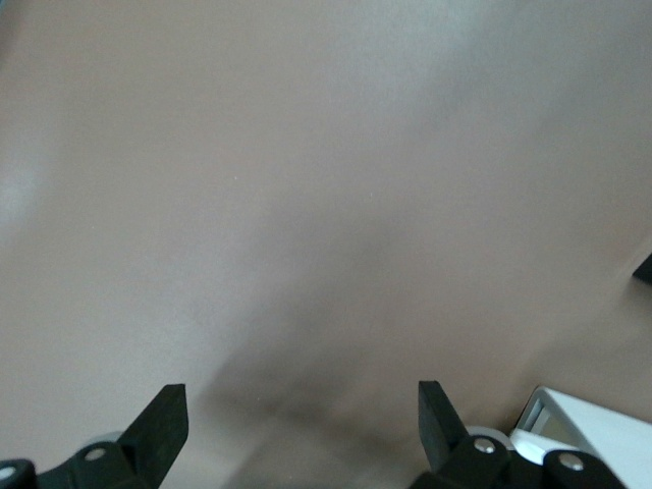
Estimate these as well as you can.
how far away is the spot at (379, 140) from the camera in this shot
35.6 centimetres
The spot at (267, 387) — depth?
43.1 centimetres
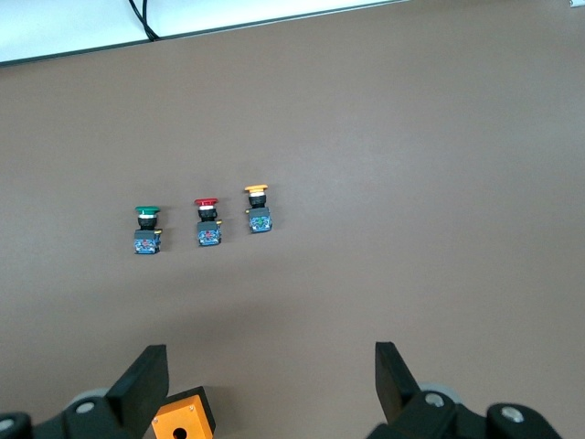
how far away is the spot at (501, 187) from the camera in this shot
62.1 centimetres
The spot at (56, 93) — depth?
59.3 centimetres
